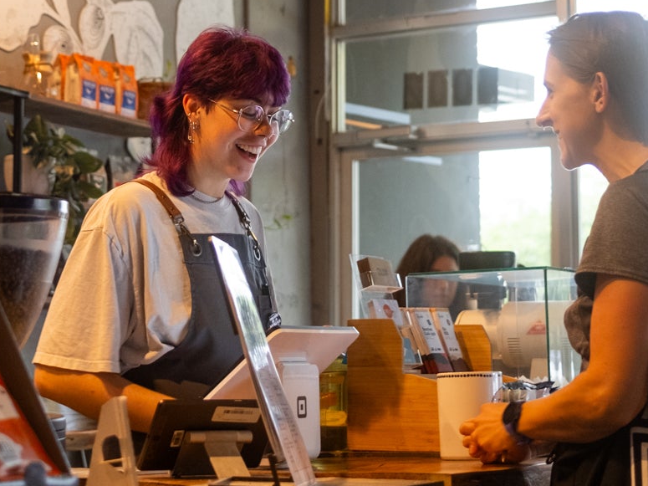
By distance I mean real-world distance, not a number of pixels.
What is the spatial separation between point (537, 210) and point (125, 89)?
250cm

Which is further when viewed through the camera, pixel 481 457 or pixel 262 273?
pixel 262 273

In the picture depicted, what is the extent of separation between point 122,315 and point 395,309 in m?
0.46

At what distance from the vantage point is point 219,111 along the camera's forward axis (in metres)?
2.51

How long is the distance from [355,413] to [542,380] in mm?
511

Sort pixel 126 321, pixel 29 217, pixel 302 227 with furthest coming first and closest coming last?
pixel 302 227, pixel 126 321, pixel 29 217

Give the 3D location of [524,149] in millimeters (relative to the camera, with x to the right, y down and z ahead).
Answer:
(1037, -488, 7153)

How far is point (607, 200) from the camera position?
1843mm

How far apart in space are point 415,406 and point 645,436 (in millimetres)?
481

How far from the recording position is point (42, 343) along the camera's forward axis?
2377 millimetres

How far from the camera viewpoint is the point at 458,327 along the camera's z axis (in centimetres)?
256

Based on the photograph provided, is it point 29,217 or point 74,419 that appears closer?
point 29,217

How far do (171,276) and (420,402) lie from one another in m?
0.51

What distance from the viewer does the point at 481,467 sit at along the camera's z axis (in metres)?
2.01

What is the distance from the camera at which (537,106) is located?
7.44 metres

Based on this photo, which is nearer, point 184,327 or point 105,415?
point 105,415

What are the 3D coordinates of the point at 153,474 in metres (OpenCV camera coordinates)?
(-0.22, 0.30, 1.78)

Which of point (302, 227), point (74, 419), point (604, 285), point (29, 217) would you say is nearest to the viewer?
point (29, 217)

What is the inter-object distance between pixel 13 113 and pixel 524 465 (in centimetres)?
331

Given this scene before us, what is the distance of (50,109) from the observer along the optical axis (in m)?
5.31

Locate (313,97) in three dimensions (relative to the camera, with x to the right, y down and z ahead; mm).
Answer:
(-57, -800, 7513)

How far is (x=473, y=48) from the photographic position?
7388 mm

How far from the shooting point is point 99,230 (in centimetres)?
234
